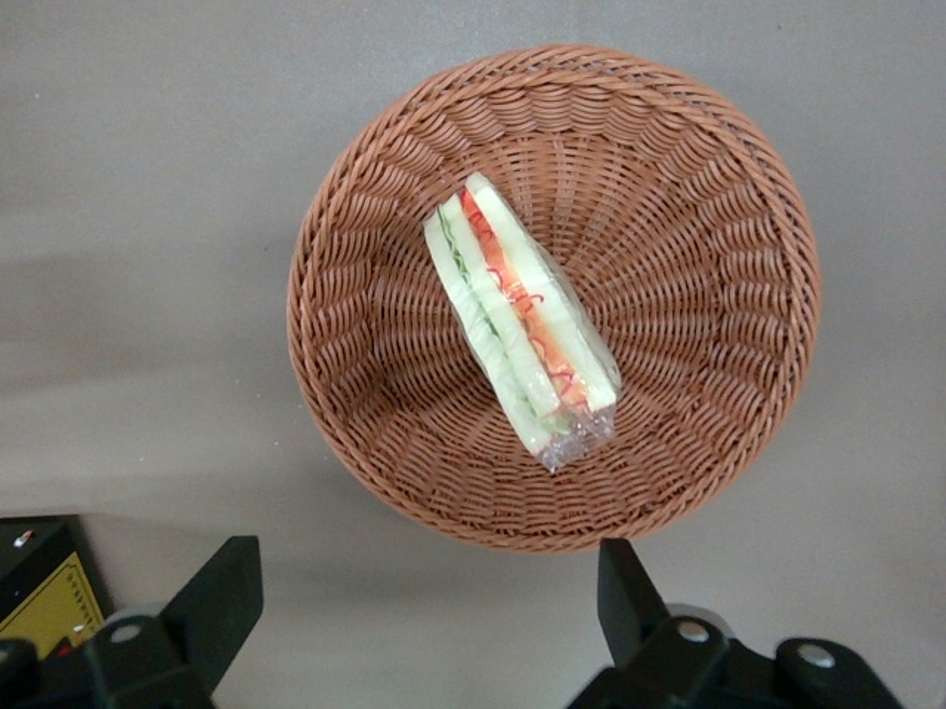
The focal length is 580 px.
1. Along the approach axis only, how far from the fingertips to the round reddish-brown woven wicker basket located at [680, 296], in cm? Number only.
19.7
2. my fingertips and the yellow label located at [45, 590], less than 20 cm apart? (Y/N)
N
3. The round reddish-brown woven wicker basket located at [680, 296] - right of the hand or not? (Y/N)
Y
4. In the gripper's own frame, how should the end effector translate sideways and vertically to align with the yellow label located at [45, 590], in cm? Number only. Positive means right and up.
[-29.1, -14.6]
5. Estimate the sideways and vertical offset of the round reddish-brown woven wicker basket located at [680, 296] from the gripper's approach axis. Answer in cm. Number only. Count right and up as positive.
[13.7, 6.1]
